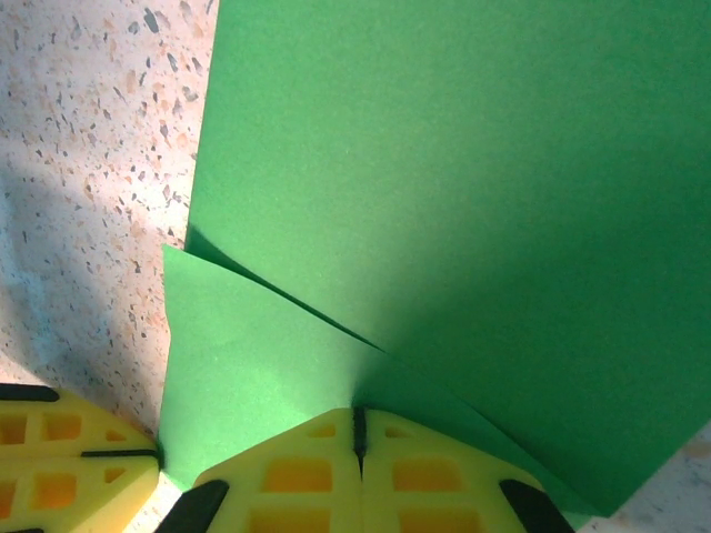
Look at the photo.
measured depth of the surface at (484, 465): 2.6 in
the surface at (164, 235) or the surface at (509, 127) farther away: the surface at (164, 235)
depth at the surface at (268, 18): 3.0 in
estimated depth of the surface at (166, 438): 5.4 in
